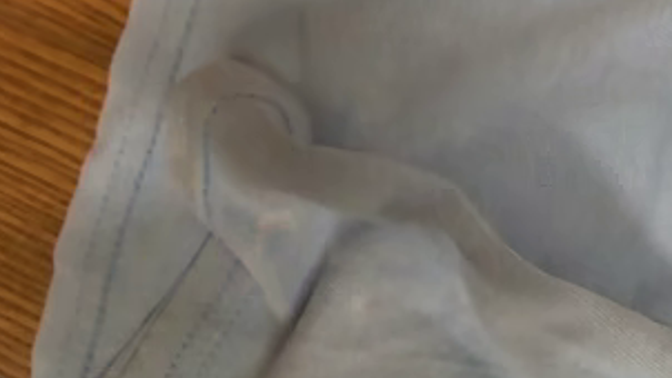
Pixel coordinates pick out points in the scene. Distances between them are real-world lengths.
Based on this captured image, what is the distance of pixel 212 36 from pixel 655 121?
3.93 inches

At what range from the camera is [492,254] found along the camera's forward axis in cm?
16.4

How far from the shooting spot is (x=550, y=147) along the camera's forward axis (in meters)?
0.159

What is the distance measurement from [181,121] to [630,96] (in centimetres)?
10.0

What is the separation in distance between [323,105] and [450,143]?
0.097 feet

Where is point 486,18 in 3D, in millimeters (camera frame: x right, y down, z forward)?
(33, -37, 156)

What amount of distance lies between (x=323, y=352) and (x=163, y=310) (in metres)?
0.039

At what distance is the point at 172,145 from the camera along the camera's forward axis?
16.7 centimetres

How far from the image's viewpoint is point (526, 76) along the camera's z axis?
157 millimetres

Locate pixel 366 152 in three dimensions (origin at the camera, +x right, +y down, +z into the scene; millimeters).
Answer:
(7, -8, 163)

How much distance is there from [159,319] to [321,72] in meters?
0.070

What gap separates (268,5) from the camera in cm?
16.0

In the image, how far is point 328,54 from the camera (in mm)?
160

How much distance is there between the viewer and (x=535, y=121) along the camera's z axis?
0.520 ft

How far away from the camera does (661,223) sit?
159mm

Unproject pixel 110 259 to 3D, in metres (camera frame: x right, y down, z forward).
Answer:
(-0.053, 0.016, 0.172)

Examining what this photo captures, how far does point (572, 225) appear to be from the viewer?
0.161 meters
